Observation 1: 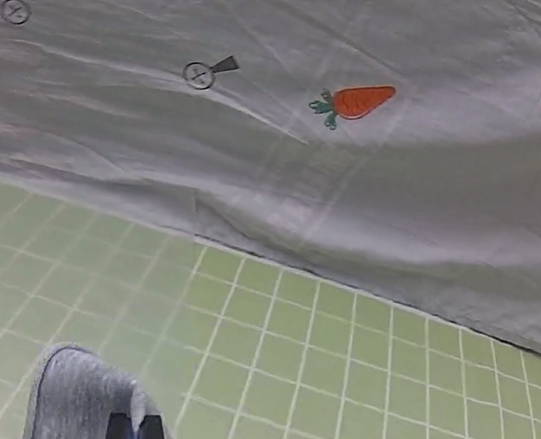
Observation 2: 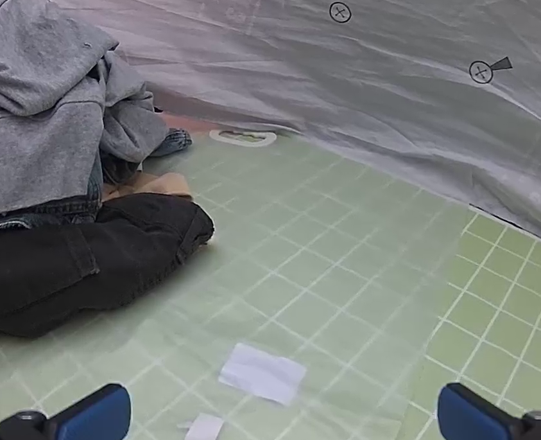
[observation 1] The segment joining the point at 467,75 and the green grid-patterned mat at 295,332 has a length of 28.2 cm.
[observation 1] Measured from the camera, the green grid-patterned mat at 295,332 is 52.7 cm away.
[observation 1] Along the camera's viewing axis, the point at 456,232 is 57.0 cm out.
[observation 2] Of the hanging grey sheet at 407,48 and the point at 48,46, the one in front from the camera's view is the point at 48,46.
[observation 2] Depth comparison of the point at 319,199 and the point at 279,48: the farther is the point at 279,48.
